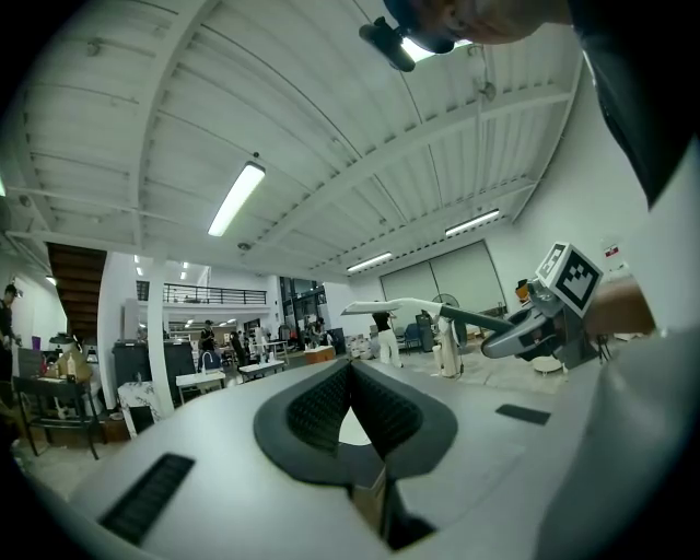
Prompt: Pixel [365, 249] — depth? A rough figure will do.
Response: ~3.9 meters

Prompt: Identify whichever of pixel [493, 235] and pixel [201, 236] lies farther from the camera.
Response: pixel [493, 235]

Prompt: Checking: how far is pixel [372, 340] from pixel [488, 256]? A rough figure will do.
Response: ~4.2 meters

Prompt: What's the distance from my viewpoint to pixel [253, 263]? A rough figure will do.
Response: ~3.2 meters

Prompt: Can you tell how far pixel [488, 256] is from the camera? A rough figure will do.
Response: ~3.9 meters

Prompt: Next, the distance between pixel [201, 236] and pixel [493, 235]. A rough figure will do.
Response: ~6.7 meters

